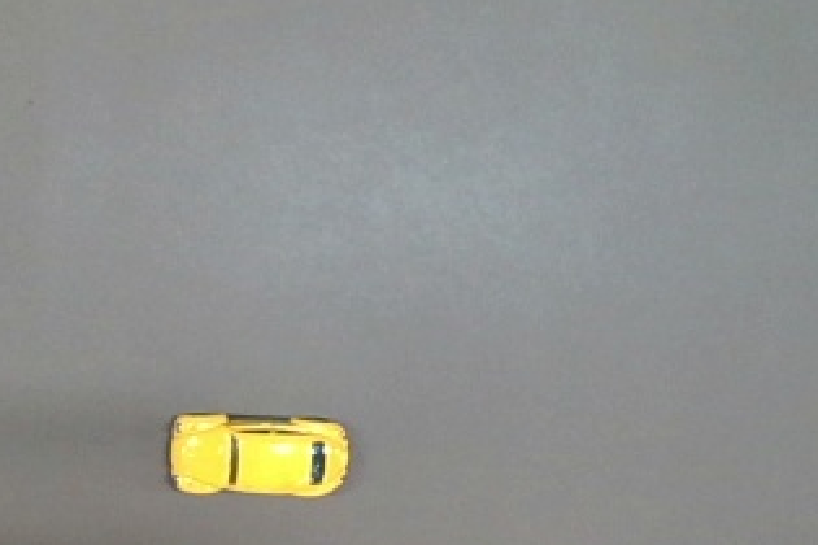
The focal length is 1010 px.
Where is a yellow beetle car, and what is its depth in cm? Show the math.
Pixel: (294, 458)
Edge pixels: (169, 453), (346, 457)
Span in the image = √((346 − 169)² + (457 − 453)²) = 177 px
Actual span ≈ 10.5 cm
Depth = focal length × actual span / span in the image = 1010 × 10.5 / 177 = 59.9 cm
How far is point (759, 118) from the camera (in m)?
0.61
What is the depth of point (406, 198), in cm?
60.6
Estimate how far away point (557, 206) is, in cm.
61.1
